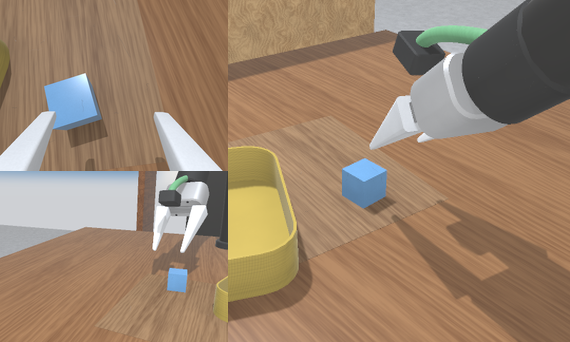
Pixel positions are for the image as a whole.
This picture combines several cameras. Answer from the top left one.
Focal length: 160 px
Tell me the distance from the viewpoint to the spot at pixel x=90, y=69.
About 0.168 m.
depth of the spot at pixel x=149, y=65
Approximately 0.168 m.
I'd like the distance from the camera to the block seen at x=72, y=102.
0.123 m or so.
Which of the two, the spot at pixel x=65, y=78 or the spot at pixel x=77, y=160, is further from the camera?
My answer is the spot at pixel x=65, y=78.
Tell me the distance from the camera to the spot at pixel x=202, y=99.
Approximately 0.157 m.
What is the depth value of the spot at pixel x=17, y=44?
0.179 m.
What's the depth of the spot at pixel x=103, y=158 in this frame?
I'd estimate 0.144 m.
